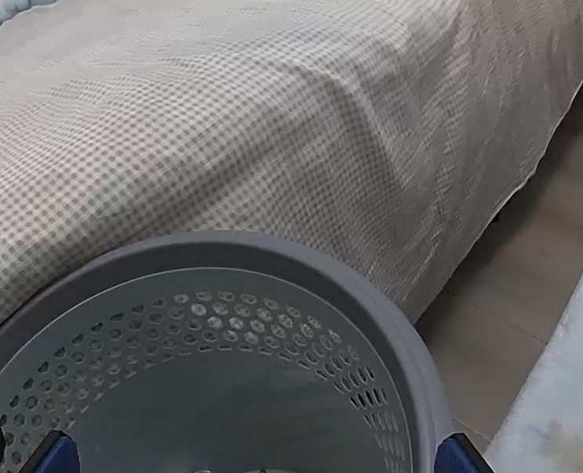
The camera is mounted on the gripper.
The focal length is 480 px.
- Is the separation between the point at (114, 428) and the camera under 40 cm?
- Yes.
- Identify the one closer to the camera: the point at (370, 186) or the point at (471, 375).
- The point at (370, 186).
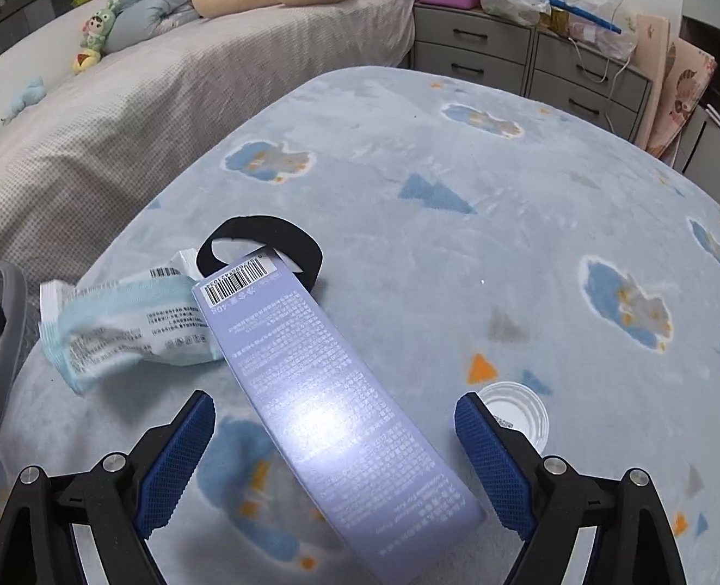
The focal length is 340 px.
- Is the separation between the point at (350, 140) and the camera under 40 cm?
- Yes.
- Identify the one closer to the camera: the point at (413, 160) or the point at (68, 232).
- The point at (413, 160).
